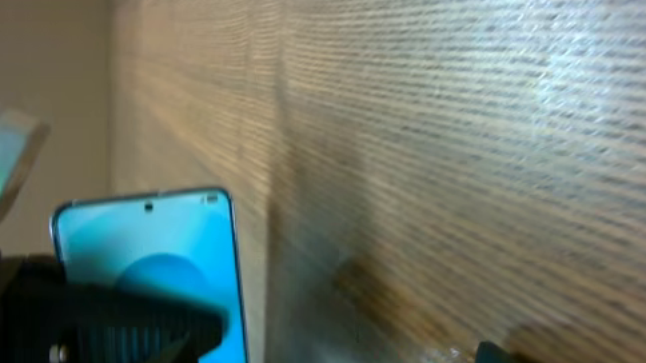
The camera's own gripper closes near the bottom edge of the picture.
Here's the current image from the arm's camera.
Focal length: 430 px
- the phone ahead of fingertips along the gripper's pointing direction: 7cm.
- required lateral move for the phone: Left.
